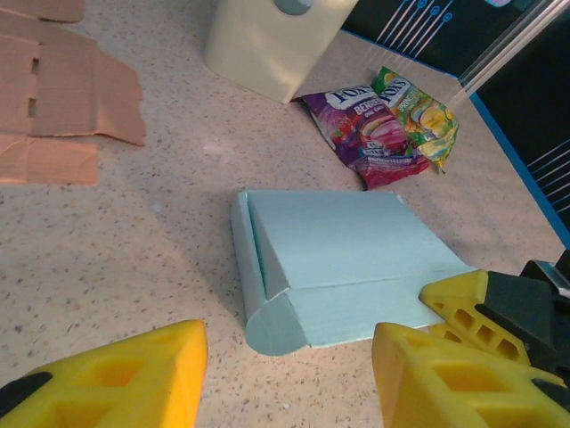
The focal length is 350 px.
i need the depth for the green-and-yellow packet located at [419, 111]
No need to be exact. Reply in plain English. From the viewpoint of this photo, the green-and-yellow packet located at [419, 111] is 518 millimetres away.
Range to the cream tub located at [267, 40]? No need to be exact. Reply in plain English. The cream tub located at [267, 40] lies at roughly 359 millimetres from the camera.
Can you tell how far the purple packet located at [361, 134] is from the camera? No need to be exact. Reply in plain English. The estimated depth of the purple packet located at [361, 134] from the camera is 422 millimetres.
What is the distance between the camera and the pale blue paper box located at [343, 259]? No need to be exact. Reply in plain English. The z-distance from the camera to the pale blue paper box located at [343, 259] is 225 millimetres.
Find the depth of the surface at [101, 226]. No need to be exact. Reply in plain English. The distance between the lens and the surface at [101, 226] is 246 millimetres.
Depth to the surface at [568, 102], please. No need to be exact. Reply in plain English. The distance between the lens and the surface at [568, 102] is 660 millimetres.
What is the direct line distance between the purple packet located at [361, 134] and the surface at [568, 102]? No need to be exact. Reply in plain English. The vector from the purple packet located at [361, 134] to the surface at [568, 102] has a length of 524 millimetres.
Let me know the depth of the surface at [500, 119]. No need to be exact. Reply in plain English. Judging by eye, the surface at [500, 119] is 770 millimetres from the camera.
